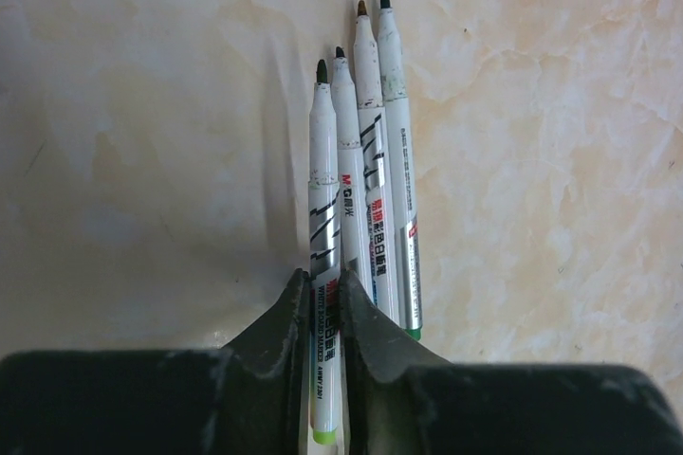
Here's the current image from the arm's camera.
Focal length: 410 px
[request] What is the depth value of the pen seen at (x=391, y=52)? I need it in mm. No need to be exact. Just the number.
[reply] 138
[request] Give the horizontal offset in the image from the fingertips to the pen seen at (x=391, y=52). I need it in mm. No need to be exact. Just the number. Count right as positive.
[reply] 22
